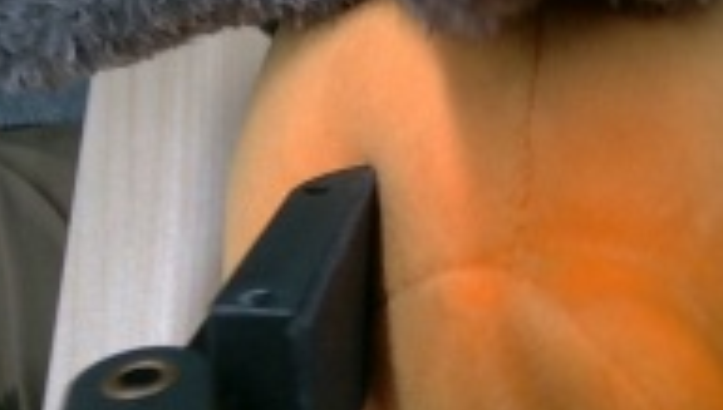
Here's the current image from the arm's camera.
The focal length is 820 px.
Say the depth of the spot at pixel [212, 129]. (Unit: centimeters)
23.7 cm

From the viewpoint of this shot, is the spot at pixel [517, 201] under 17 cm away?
yep

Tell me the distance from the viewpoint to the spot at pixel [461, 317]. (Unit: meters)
0.082 m

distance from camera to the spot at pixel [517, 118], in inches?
3.5 in

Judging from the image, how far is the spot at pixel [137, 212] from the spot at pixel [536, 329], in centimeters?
16.2 cm

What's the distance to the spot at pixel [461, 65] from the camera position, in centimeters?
9.2 cm

